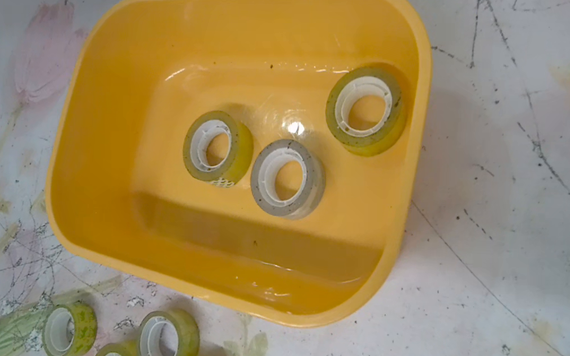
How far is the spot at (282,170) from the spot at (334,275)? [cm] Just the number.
7.7
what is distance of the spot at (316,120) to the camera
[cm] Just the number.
26.4
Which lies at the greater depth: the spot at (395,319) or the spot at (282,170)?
spot at (282,170)
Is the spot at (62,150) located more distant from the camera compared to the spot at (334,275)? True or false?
true
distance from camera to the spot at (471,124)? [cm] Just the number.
21.9
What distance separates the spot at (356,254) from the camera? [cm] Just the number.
23.1
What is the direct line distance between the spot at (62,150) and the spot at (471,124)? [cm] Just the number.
27.4
